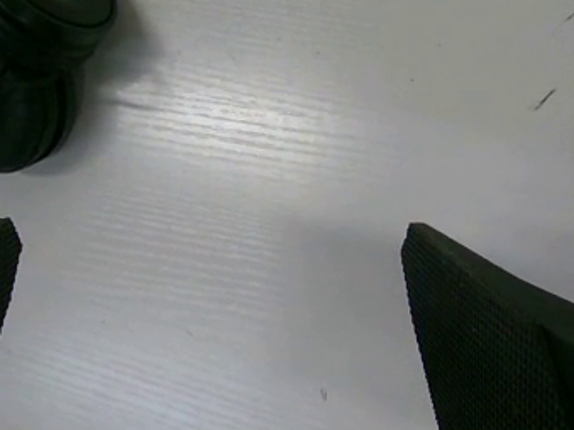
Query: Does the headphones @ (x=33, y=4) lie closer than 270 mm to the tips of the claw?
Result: yes
